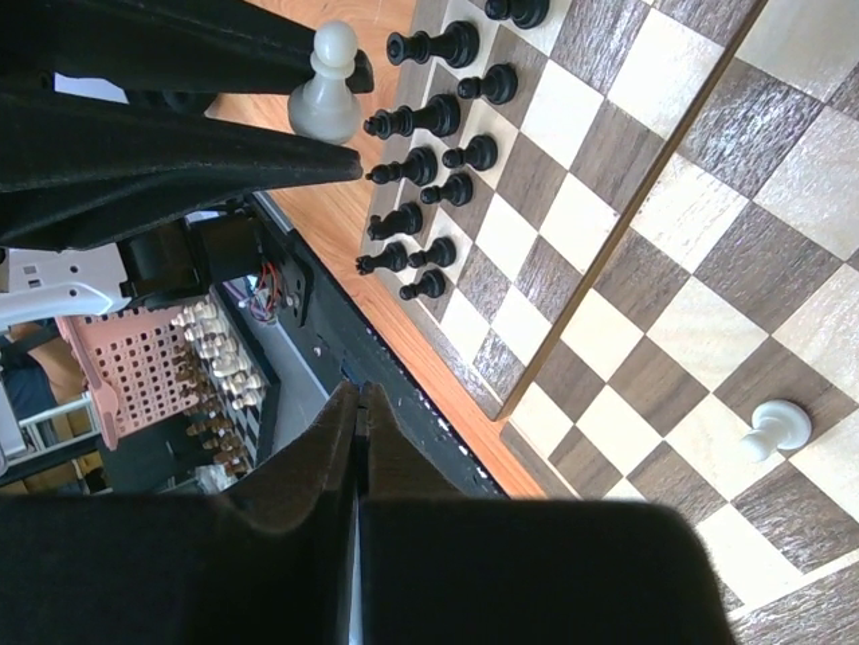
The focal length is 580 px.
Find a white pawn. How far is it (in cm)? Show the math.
Position in the image: (780, 422)
Edge pixels: (764, 404), (781, 449)
Span in the image = sqrt((781 - 764)^2 + (449 - 404)^2) = 48 px
Physical span ≈ 1.4 cm
Distance from the camera = focal length * physical span / span in the image = 580 * 1.4 / 48 = 16.9 cm
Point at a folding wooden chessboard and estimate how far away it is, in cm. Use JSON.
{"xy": [705, 231], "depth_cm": 18.6}
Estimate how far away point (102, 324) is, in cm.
86.5
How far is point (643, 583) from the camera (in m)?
0.030
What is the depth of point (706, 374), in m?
0.200
